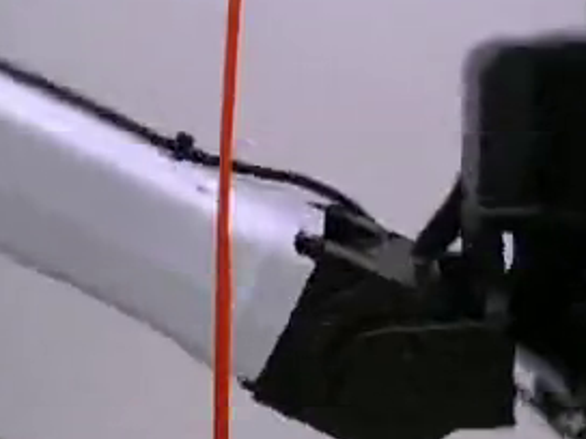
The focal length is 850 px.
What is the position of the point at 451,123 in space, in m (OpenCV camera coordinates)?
(0.158, -0.097, 0.867)

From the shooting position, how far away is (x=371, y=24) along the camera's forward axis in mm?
829

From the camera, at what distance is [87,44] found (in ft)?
2.569

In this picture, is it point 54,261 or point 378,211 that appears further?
point 378,211

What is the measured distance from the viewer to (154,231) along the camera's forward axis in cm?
26.9

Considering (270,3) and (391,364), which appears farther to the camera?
(270,3)

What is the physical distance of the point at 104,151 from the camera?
26.8cm

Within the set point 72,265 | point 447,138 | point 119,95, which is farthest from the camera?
point 447,138

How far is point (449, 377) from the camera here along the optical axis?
0.876 ft

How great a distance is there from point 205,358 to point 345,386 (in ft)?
0.156

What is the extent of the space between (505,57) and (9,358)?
2.309ft

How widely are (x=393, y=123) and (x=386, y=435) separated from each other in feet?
2.001

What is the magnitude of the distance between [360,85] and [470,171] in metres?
0.582

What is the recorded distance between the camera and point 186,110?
816 millimetres

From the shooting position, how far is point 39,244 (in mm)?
273

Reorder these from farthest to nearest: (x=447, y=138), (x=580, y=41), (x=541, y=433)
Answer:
(x=541, y=433)
(x=447, y=138)
(x=580, y=41)

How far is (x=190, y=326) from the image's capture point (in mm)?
276

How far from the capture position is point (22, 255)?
0.276 meters

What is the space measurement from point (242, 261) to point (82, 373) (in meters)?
0.641

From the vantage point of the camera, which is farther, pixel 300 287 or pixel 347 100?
pixel 347 100

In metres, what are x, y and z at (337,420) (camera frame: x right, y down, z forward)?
(0.014, 0.065, 0.275)

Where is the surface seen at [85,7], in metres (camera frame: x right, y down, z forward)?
(-0.195, -0.198, 0.775)

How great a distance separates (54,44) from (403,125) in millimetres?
351
